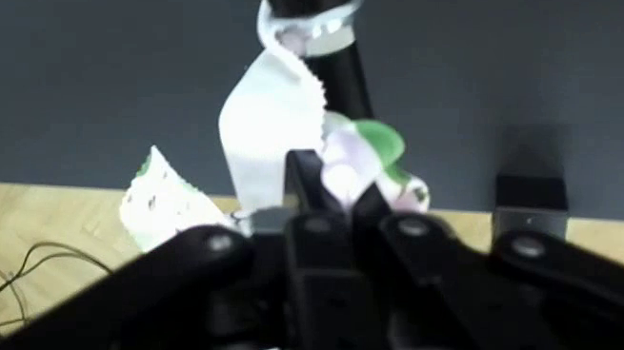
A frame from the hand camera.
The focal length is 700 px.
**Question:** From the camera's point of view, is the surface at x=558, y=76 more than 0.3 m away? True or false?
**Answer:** True

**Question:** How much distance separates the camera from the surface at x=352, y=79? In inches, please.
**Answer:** 9.0

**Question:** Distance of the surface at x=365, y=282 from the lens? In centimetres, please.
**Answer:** 10.8

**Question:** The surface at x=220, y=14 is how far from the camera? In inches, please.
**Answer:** 19.2

